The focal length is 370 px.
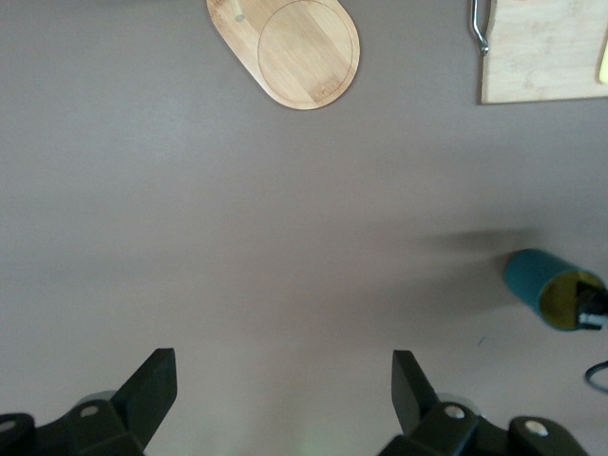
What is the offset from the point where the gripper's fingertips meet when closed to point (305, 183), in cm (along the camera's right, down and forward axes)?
(0.8, -13.0, 35.4)

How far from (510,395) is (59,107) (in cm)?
80.8

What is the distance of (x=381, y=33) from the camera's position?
0.466 meters

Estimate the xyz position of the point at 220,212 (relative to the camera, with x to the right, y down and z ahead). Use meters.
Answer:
(-0.125, -0.029, 0.533)

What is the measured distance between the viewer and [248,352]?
0.591 m

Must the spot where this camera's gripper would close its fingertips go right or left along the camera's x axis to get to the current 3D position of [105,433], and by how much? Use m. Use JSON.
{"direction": "left", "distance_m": 0.041}

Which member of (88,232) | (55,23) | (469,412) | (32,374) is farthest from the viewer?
(32,374)

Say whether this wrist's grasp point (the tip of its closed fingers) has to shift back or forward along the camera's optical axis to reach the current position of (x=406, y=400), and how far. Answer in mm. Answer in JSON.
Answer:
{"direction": "back", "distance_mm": 36}

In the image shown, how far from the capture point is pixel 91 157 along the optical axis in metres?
0.518

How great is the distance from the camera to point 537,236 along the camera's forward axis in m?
0.527

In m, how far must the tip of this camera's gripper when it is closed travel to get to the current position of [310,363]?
0.454

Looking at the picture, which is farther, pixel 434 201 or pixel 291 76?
pixel 434 201

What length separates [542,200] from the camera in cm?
51.3

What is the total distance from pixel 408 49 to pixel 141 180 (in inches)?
15.93

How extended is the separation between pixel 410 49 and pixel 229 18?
23.4 cm

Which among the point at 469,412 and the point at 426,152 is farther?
the point at 426,152

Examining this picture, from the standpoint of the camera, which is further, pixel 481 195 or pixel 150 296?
pixel 150 296

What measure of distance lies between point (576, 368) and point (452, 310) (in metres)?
0.227

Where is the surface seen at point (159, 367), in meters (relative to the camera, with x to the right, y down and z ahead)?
(-0.054, 0.049, 0.134)

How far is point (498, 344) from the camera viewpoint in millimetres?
572

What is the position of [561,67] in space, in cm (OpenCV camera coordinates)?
(31.9, -20.6, 45.7)

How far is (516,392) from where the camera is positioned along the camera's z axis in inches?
23.37

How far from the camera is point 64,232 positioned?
0.548 meters

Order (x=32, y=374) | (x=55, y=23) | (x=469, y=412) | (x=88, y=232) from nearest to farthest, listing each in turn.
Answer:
(x=469, y=412), (x=55, y=23), (x=88, y=232), (x=32, y=374)

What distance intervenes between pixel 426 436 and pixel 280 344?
514 mm

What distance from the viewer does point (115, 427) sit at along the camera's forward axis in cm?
9.6

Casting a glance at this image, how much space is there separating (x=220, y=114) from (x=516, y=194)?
1.390ft
